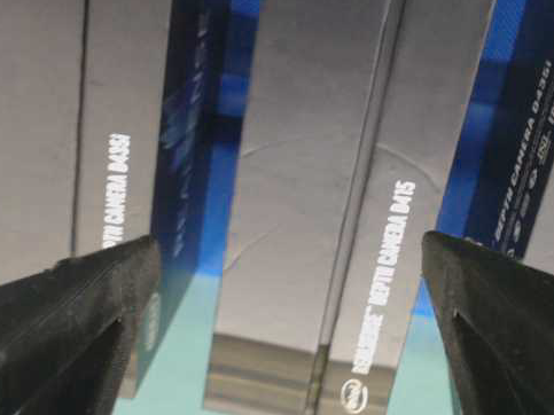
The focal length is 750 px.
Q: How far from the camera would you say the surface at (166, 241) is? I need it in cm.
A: About 23.4 cm
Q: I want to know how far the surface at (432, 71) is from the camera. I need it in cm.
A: About 17.9 cm
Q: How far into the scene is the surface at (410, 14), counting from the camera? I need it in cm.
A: About 17.5 cm
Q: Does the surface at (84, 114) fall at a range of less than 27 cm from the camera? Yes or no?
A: Yes
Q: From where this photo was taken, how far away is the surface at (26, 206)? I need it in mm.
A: About 208 mm
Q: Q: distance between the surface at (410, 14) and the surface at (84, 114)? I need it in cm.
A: About 8.7 cm
